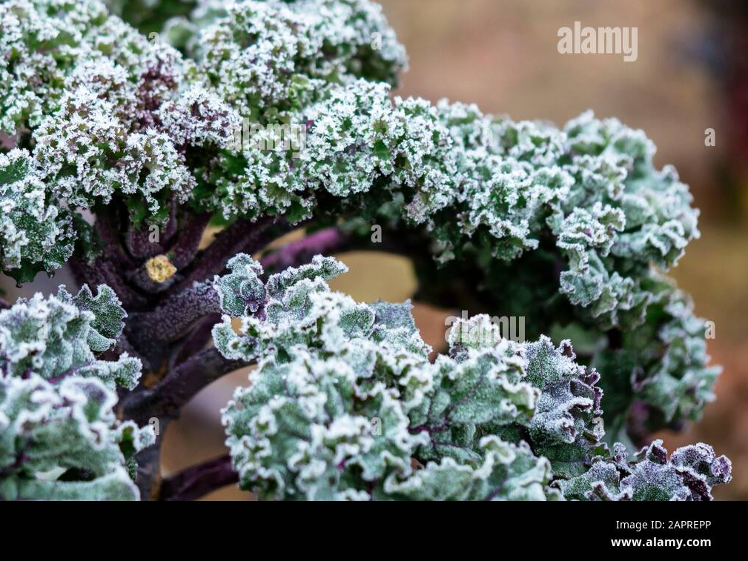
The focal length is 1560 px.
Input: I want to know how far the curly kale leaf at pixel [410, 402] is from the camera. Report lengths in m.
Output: about 0.529 m
